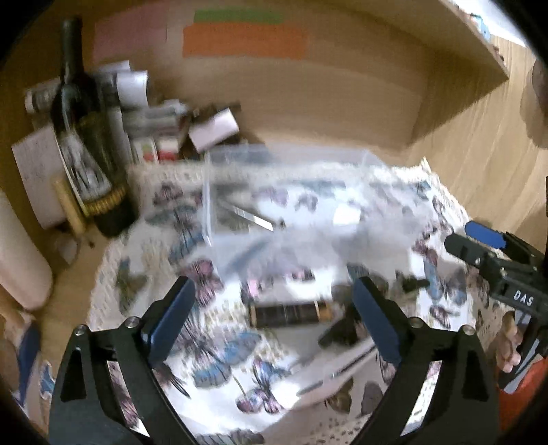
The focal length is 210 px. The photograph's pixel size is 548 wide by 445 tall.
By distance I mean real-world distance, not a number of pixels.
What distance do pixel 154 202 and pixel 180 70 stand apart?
0.22m

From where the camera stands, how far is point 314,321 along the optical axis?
17.5 centimetres

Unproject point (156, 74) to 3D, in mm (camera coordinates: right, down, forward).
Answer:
(-197, -246, 247)

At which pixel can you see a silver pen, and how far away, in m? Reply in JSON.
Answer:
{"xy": [249, 215], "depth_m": 0.274}

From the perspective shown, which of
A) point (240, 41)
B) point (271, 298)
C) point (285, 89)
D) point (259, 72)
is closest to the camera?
point (271, 298)

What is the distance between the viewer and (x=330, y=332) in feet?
0.53

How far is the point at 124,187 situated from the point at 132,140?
6.3 cm

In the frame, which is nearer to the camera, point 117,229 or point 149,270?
point 149,270

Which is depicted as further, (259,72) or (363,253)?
(259,72)

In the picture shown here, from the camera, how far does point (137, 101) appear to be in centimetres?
19.2

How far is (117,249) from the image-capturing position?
8.18 inches

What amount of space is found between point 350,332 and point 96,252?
0.32m

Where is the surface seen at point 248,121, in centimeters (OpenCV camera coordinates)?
(-4.7, -18.3, 35.3)

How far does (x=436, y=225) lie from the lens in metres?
0.31

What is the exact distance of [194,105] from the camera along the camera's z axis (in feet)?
1.01

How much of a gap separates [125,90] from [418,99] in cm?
57.2

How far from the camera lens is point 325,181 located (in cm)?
36.1

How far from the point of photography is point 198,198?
283 mm
